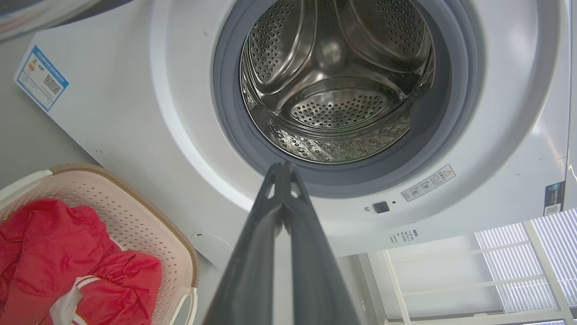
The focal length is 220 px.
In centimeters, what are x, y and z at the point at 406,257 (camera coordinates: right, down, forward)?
(113.4, 95.4, 208.7)

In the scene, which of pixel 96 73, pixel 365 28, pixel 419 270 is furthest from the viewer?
pixel 419 270

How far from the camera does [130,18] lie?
26.9cm

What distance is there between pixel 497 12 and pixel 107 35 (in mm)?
463

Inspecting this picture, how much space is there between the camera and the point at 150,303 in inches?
14.25

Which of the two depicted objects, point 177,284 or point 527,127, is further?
point 177,284

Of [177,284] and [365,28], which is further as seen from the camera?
[365,28]

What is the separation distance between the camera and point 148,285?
0.369 m

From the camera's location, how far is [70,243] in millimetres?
314

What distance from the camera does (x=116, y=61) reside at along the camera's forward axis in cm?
30.5

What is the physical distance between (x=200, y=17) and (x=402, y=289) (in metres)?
2.607

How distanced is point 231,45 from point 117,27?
0.488 ft

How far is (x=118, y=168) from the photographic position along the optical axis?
1.433ft

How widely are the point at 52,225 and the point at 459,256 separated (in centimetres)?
259.3

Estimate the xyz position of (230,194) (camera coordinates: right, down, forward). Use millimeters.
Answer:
(-108, 71, 425)

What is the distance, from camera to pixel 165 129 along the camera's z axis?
35.9cm

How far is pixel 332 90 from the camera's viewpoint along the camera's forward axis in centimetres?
68.2

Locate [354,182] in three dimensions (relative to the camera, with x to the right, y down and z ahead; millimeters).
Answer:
(116, 44, 384)

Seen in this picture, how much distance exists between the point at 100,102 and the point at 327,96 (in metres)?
0.559

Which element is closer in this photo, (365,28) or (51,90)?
(51,90)

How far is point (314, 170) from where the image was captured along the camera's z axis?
434 millimetres

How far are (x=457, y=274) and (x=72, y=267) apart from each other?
260.2 centimetres

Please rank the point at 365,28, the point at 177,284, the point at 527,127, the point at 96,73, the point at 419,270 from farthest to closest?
the point at 419,270 > the point at 365,28 > the point at 177,284 > the point at 96,73 > the point at 527,127
